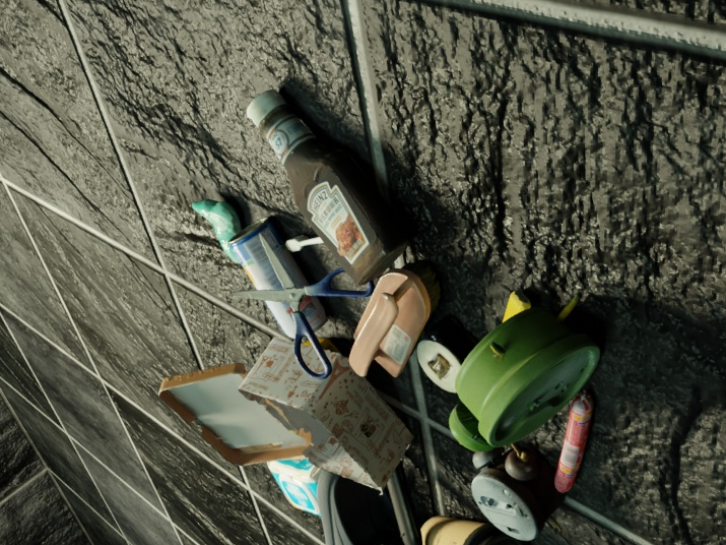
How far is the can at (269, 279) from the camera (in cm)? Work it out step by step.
Edge pixels: (251, 225), (313, 329)
Actual span across the line of sight ≈ 13.5 cm
Span in pixels = √((313 − 251)² + (329 − 225)²) = 121 px
Focal length ≈ 930 px
Depth = focal length × actual span / span in pixels = 930 × 13.5 / 121 = 103.8 cm
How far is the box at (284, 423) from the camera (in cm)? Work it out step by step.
Edge pixels: (159, 387), (411, 434)
Actual span across the line of sight ≈ 30.3 cm
Span in pixels = √((411 − 159)² + (434 − 387)²) = 256 px
Depth = focal length × actual span / span in pixels = 930 × 30.3 / 256 = 110.1 cm
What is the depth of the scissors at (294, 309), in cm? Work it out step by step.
Edge pixels: (258, 236), (372, 291)
Actual span across the line of sight ≈ 13.2 cm
Span in pixels = √((372 − 258)² + (291 − 236)²) = 127 px
Depth = focal length × actual span / span in pixels = 930 × 13.2 / 127 = 96.7 cm
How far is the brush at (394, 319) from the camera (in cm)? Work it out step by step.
Edge pixels: (421, 262), (364, 376)
Actual span across the line of sight ≈ 12.3 cm
Span in pixels = √((421 − 364)² + (376 − 262)²) = 127 px
Depth = focal length × actual span / span in pixels = 930 × 12.3 / 127 = 90.1 cm
